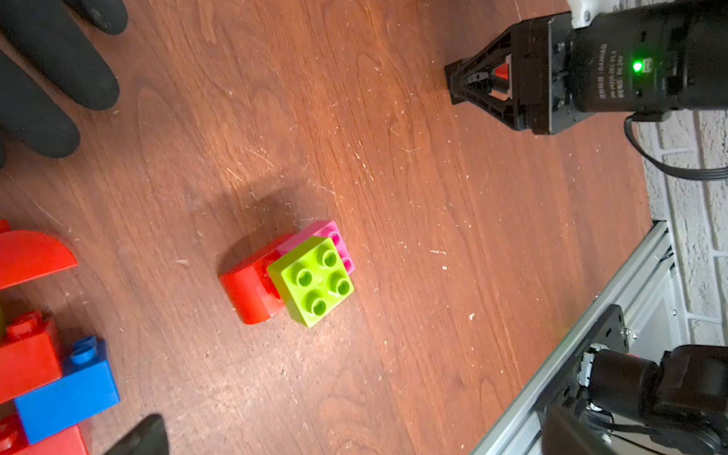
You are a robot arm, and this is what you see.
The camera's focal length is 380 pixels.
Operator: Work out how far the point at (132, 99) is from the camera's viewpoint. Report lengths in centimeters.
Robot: ~19.3 centimeters
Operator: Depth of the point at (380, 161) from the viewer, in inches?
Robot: ~11.3 inches
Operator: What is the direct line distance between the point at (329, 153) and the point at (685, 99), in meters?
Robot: ~0.207 meters
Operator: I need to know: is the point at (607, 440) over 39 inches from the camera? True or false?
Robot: false
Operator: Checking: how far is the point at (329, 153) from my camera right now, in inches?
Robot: ~10.3 inches
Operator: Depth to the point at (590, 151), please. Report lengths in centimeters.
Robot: ~48.0 centimeters
